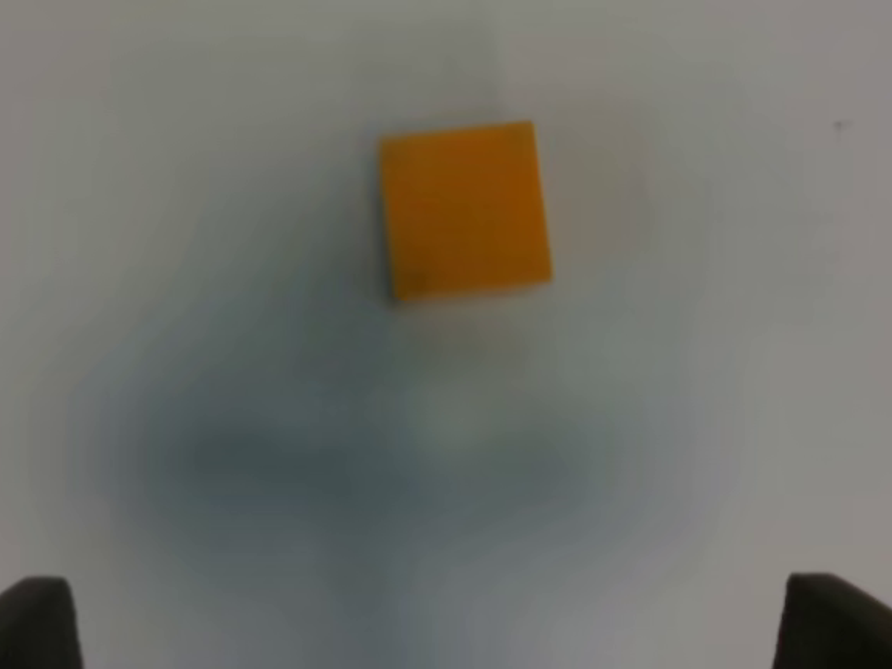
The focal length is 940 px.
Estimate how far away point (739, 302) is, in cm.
28.3
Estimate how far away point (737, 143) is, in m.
0.28
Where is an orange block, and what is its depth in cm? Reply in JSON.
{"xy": [463, 200], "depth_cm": 25.6}
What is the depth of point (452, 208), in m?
0.26
